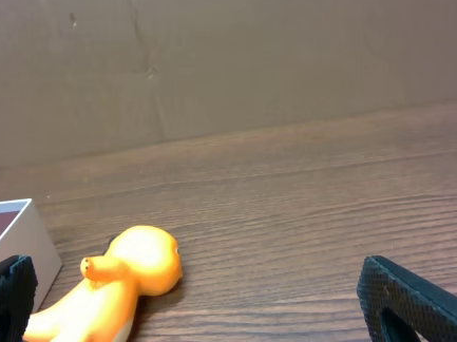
the orange dinosaur toy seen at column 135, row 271 forward separation from fingertips along the gripper's axis = 15.2 cm
left or right from the jaws to the orange dinosaur toy = left
